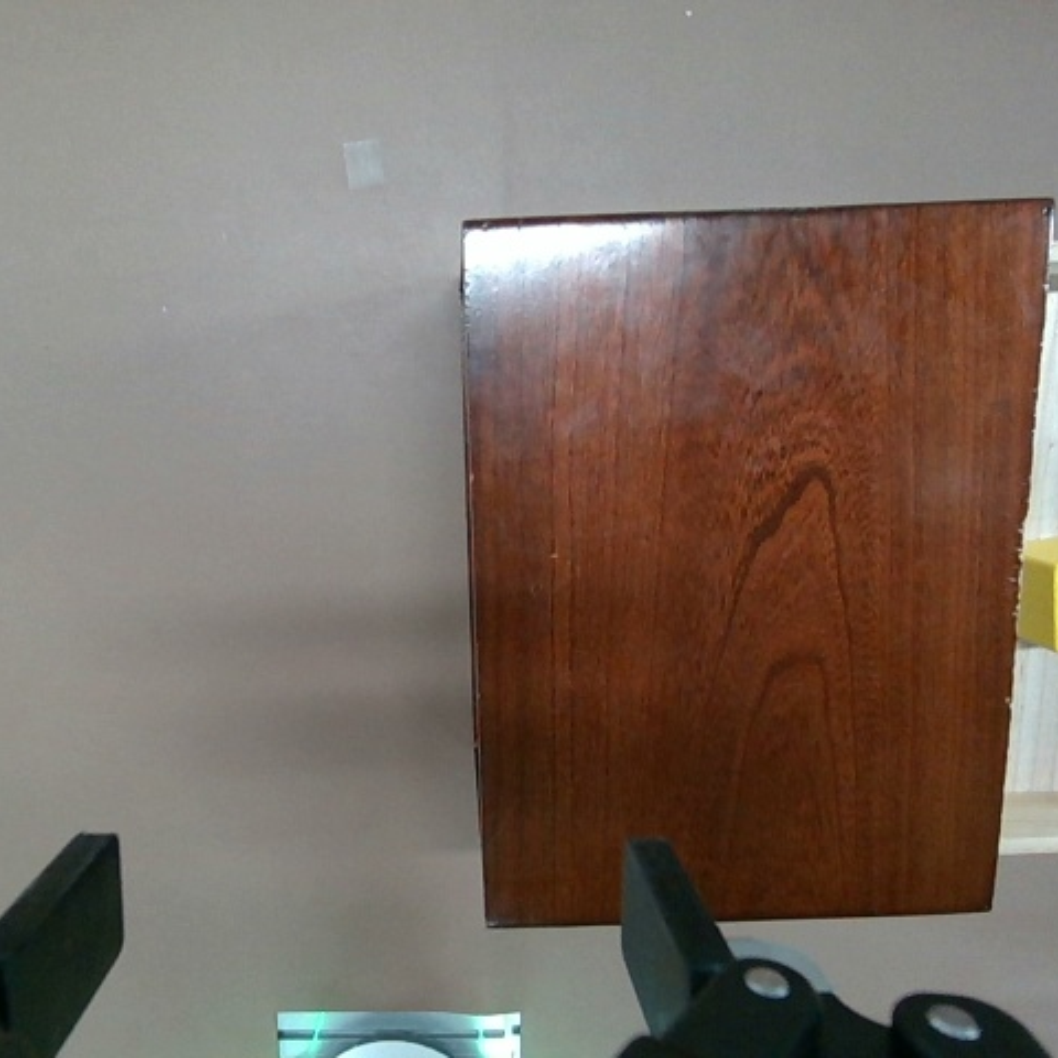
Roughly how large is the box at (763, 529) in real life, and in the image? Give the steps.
Actual size ~ 33.8 cm
Edges: (754, 212), (775, 917)
Size in the image = sqrt((775 - 754)**2 + (917 - 212)**2) = 705 px
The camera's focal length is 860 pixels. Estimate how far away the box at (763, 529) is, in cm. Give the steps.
Distance = focal length * actual size / size in the image = 860 * 33.8 / 705 = 41.2 cm
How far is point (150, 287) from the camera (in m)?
0.579
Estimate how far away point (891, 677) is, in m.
0.404
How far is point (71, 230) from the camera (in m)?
0.573
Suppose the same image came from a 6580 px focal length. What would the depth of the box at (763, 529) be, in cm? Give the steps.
Distance = focal length * actual size / size in the image = 6580 * 33.8 / 705 = 315.5 cm
